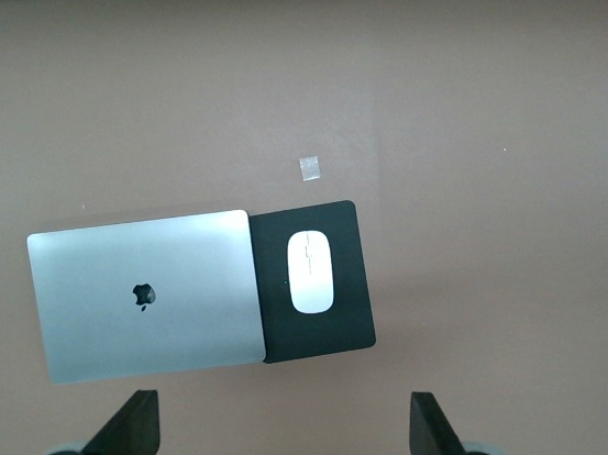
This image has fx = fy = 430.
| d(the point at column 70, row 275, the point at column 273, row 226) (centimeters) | 28.2 |
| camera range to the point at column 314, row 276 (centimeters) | 58.3 |
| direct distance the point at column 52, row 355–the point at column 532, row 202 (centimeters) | 69.4 |
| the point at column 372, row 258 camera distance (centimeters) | 58.3 |
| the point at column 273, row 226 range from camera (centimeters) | 58.1 |
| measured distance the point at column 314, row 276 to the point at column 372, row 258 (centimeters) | 8.2 |
